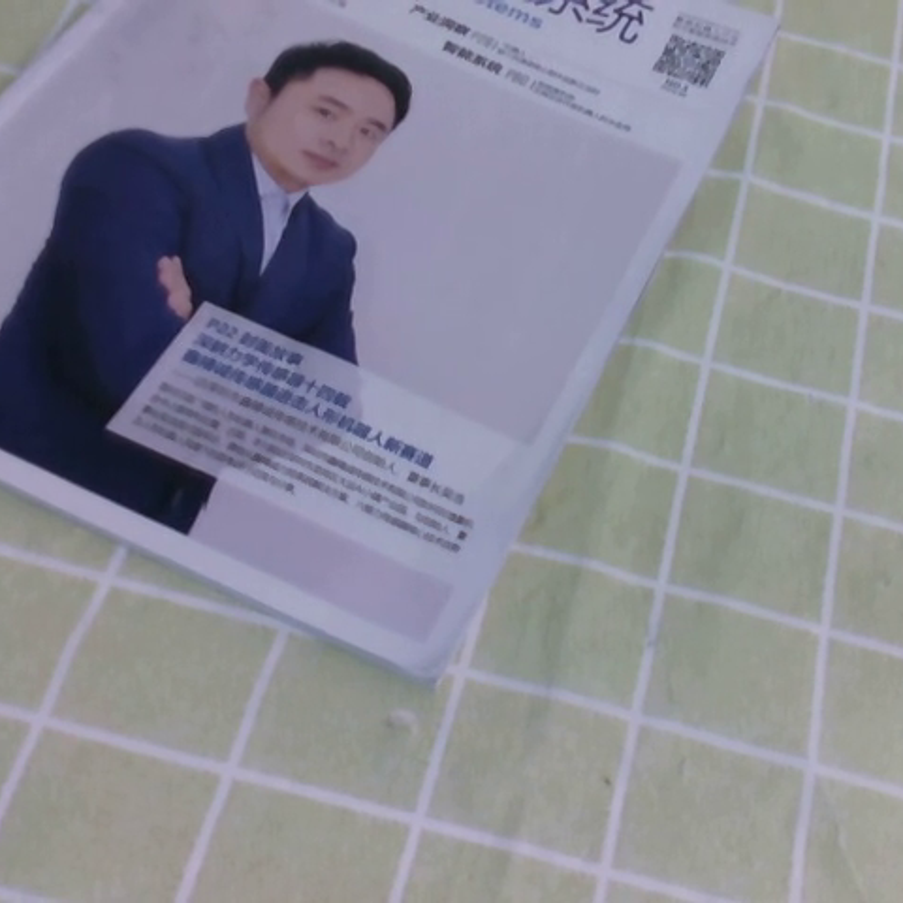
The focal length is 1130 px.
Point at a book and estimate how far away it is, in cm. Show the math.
Pixel: (313, 258)
Opposite edges: (23, 76), (606, 358)
Span in the image = √((606 - 23)² + (358 - 76)²) = 648 px
True span ≈ 21.0 cm
Depth = focal length × true span / span in the image = 1130 × 21.0 / 648 = 36.6 cm
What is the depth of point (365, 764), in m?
0.287
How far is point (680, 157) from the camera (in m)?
0.400
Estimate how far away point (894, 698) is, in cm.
31.8
